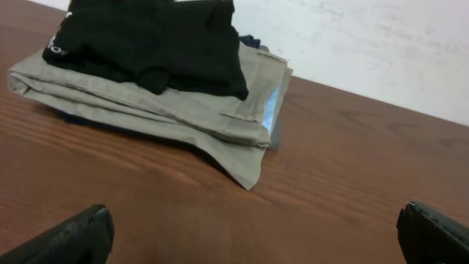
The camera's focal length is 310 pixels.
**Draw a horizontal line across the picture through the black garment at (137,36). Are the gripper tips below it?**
yes

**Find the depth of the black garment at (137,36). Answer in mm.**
about 330 millimeters

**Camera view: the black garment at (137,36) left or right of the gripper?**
left

